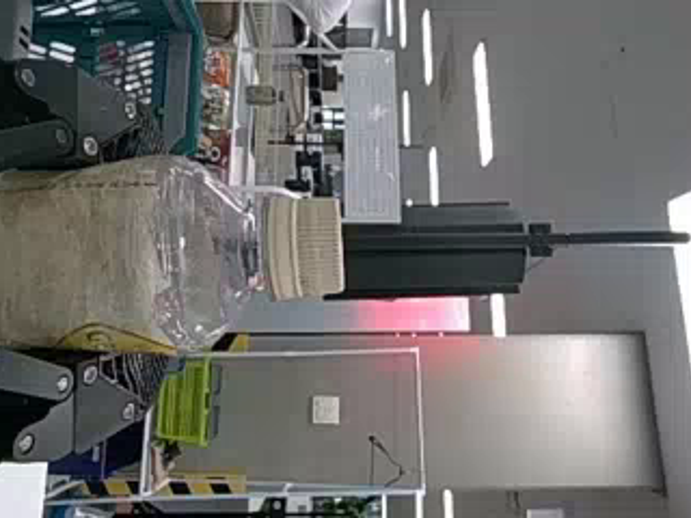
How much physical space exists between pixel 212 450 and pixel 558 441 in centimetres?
160.1

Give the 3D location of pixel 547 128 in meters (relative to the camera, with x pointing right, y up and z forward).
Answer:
(1.432, 0.930, 3.334)

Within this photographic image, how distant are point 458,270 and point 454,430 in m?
0.947

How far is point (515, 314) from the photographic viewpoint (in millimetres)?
3778

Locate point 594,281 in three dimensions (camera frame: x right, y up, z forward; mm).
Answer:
(1441, -131, 2721)

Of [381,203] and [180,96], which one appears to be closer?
[180,96]

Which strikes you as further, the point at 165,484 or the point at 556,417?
the point at 556,417

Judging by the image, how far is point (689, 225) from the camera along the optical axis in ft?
6.341

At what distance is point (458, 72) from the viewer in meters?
5.791

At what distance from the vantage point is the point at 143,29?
584 mm

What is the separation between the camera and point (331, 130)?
8.793 m

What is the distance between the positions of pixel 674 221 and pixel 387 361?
1403mm

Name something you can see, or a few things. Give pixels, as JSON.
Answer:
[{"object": "clear bottle", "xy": [102, 255]}]

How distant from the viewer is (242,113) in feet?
5.084

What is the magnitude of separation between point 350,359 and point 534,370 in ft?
2.878

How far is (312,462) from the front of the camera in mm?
2144

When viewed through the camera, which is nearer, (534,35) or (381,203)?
(381,203)

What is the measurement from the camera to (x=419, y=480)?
2.051 m
